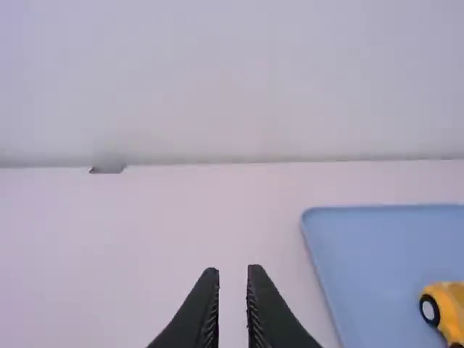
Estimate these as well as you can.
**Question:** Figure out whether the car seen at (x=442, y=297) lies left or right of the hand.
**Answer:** Right

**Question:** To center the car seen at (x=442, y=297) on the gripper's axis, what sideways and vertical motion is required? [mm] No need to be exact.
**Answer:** Right: 200 mm; down: 149 mm

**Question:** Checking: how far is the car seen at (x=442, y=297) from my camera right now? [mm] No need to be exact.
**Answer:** 270 mm

